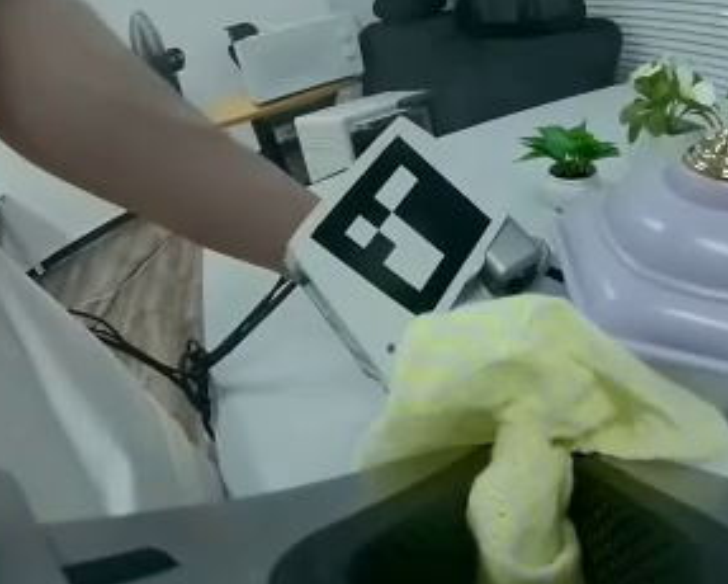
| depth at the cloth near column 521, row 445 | 8.9 cm |
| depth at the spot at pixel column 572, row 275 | 7.6 cm |
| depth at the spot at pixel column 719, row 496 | 4.8 cm |
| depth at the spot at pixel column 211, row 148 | 19.6 cm |
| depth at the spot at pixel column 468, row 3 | 86.1 cm |
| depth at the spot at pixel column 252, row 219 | 20.6 cm |
